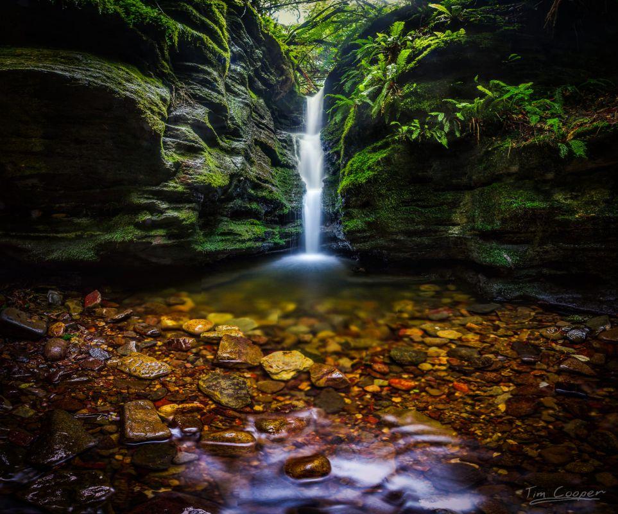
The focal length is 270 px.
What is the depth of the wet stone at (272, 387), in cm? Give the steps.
Edge pixels: (255, 384), (283, 388)
Physical size ≈ 27.7 cm
Size in pixels = √((283 - 255)² + (388 - 384)²) = 28 px
Depth = focal length · physical size / size in pixels = 270 · 27.7 / 28 = 267.1 cm
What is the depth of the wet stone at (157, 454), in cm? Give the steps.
Edge pixels: (131, 456), (176, 453)
Physical size ≈ 30.0 cm
Size in pixels = √((176 - 131)² + (456 - 453)²) = 45 px
Depth = focal length · physical size / size in pixels = 270 · 30.0 / 45 = 180.0 cm
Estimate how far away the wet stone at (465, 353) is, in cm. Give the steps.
Edge pixels: (448, 350), (479, 356)
Physical size ≈ 35.5 cm
Size in pixels = √((479 - 448)² + (356 - 350)²) = 32 px
Depth = focal length · physical size / size in pixels = 270 · 35.5 / 32 = 299.5 cm
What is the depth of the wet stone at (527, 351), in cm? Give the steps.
Edge pixels: (510, 346), (539, 358)
Physical size ≈ 33.8 cm
Size in pixels = √((539 - 510)² + (358 - 346)²) = 31 px
Depth = focal length · physical size / size in pixels = 270 · 33.8 / 31 = 294.4 cm
